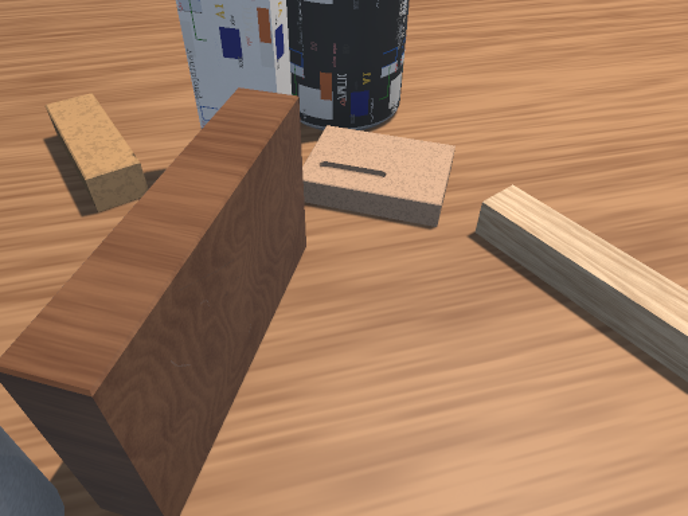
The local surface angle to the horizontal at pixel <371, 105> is 90 deg.
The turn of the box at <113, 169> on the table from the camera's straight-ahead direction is 35 deg.
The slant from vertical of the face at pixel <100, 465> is 0 deg.
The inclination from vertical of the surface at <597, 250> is 90 deg.
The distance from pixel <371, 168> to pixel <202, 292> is 142 mm.
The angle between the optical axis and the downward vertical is 46 deg.
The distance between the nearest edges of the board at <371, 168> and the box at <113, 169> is 74 mm.
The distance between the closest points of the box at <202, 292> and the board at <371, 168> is 31 mm.
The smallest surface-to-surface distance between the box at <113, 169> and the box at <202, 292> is 66 mm.
